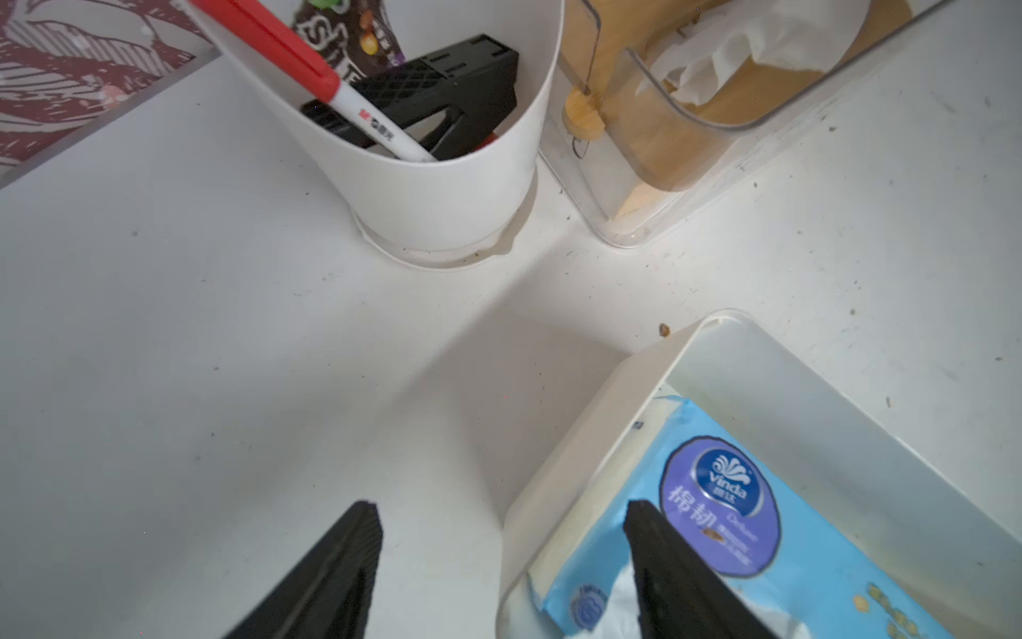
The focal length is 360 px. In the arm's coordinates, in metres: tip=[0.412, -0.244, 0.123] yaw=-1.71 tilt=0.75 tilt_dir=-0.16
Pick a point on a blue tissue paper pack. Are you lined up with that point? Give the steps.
Blue tissue paper pack: at (789, 564)
Spot straight below the gripper: (501, 467)
Offset right in the image ~ 0.105 m
Offset up in the image ~ -0.025 m
Image right, in the arm's axes = (cos(yaw), sin(yaw)) = (cos(-1.71), sin(-1.71)) = (-0.139, -0.990)
Image up, in the arm's axes = (-sin(yaw), cos(yaw)) = (0.990, -0.139)
Move = offset right * image right + offset up * image up = 0.105 * (-0.139, -0.990) + (-0.025) * (0.990, -0.139) = (-0.039, -0.100) m
Goal = tip + move = (0.412, -0.244) + (-0.039, -0.100) = (0.373, -0.344) m
Distance to move = sqrt((-0.039)**2 + (-0.100)**2) = 0.107 m
Lined up (within 0.02 m)? 0.107 >= 0.02, so no
